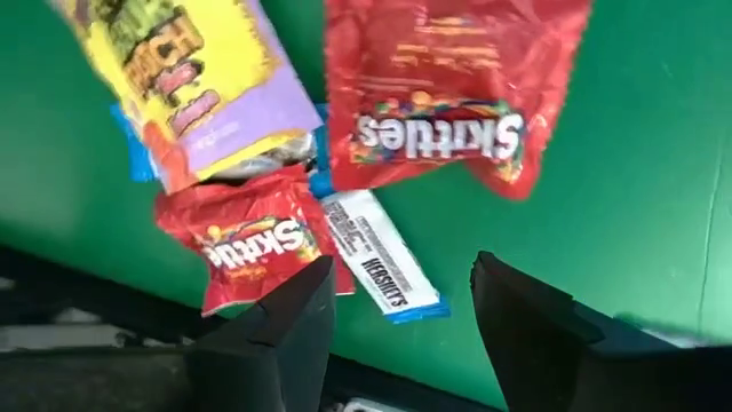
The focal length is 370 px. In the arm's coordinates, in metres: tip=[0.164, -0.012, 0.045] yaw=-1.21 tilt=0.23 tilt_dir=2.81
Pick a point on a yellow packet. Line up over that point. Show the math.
Yellow packet: at (189, 73)
Going straight down, the gripper lands at: (415, 187)
Gap right in the picture: about -0.080 m
Gap up in the picture: about 0.045 m
Picture right, in the arm's axes = (cos(yaw), sin(yaw)) = (cos(-1.21), sin(-1.21)) = (0.353, -0.936)
Picture up, in the arm's axes = (-sin(yaw), cos(yaw)) = (0.936, 0.353)
Move = gap right * picture right + gap up * picture up = -0.080 * (0.353, -0.936) + 0.045 * (0.936, 0.353) = (0.014, 0.091) m
Target = tip + move = (0.164, -0.012) + (0.014, 0.091) = (0.178, 0.079) m
Distance to move = sqrt(0.014^2 + 0.091^2) = 0.092 m
Lined up before moving (within 0.02 m)? 0.092 >= 0.02, so no
